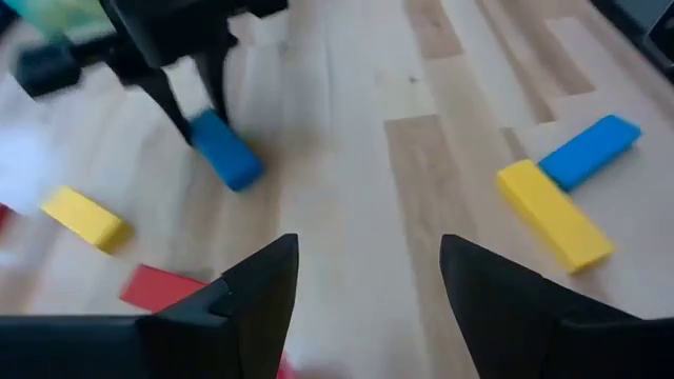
If the photo were read like a map with north at the top, which of the blue block seen at (x=597, y=145) or the yellow block seen at (x=543, y=205) would be further north? Format: JSON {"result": "the blue block"}
If the image were displayed upside down on a monitor, which of the yellow block seen at (x=543, y=205) or the blue block seen at (x=597, y=145) would a viewer see further up the screen? Format: JSON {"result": "the yellow block"}
